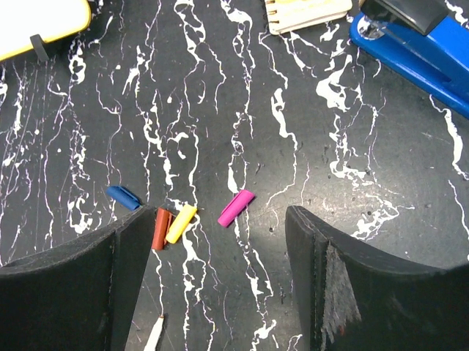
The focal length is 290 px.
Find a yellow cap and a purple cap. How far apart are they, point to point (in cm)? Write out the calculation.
Yellow cap: pixel (178, 227), depth ≈ 28.2 cm
Purple cap: pixel (243, 197), depth ≈ 26.8 cm
Difference across the image ≈ 7.0 cm
Depth difference = 28.2 - 26.8 = 1.4 cm
Straight-line distance = √(difference across the image² + depth difference²) = √(7.0² + 1.4²) = 7.1 cm
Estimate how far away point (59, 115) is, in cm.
36.2
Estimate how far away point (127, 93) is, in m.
0.341
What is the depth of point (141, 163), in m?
0.317
